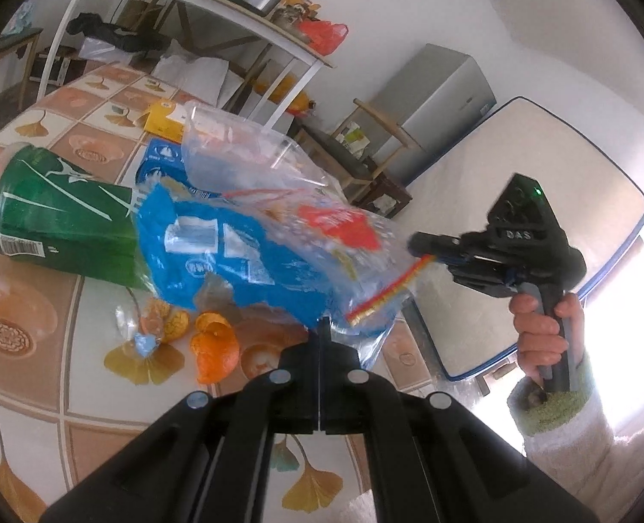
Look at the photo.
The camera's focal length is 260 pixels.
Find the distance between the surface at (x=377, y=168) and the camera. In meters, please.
1.541 m
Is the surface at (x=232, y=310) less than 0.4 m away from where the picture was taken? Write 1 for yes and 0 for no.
1
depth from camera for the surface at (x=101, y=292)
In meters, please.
0.125 m
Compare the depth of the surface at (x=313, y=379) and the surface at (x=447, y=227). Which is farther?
The surface at (x=447, y=227)
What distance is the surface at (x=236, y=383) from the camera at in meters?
0.155 m
